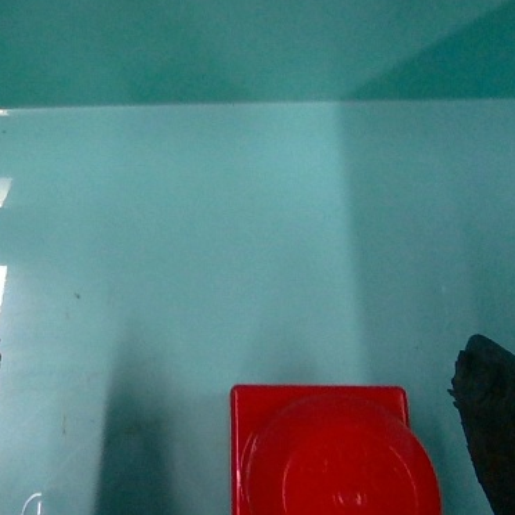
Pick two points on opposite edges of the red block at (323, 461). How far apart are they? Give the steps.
True span ≈ 3.2 cm
Edges: (230, 461), (431, 461)
Apparent span = 431 - 230 = 201 px
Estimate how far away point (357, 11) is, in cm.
12.7
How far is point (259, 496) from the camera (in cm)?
8.0
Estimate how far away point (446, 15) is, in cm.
12.8
